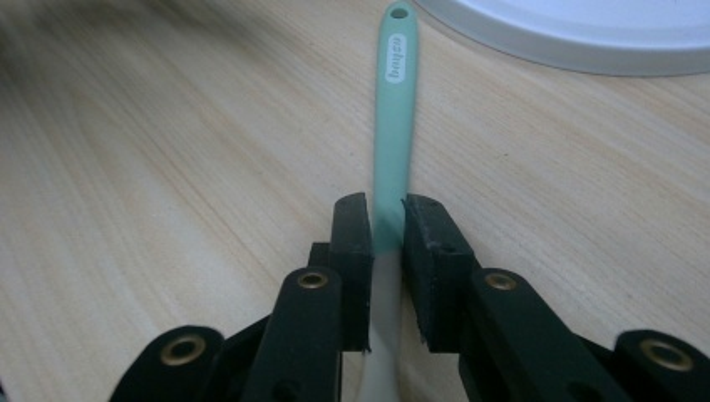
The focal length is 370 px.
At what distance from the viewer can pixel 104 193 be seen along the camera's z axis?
13.1cm

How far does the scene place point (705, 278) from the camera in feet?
0.340

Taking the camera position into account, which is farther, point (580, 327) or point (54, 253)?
point (54, 253)

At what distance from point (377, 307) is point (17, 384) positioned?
0.110m

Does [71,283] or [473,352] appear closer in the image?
[473,352]

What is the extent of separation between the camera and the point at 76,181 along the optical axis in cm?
13.4

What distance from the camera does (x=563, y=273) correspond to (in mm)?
107

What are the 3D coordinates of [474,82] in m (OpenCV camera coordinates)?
(0.046, -0.045, 0.137)

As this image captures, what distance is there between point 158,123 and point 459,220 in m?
0.119

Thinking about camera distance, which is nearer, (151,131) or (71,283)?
(71,283)

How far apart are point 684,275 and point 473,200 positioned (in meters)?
0.062

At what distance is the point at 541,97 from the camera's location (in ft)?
0.434

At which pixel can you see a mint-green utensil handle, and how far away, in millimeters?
(396, 108), 130 millimeters

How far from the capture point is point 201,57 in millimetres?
154

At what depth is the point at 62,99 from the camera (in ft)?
0.495

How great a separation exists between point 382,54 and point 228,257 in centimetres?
9.3

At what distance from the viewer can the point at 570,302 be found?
0.341 ft

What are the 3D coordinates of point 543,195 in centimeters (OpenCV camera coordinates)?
(6.1, -0.2, 11.8)
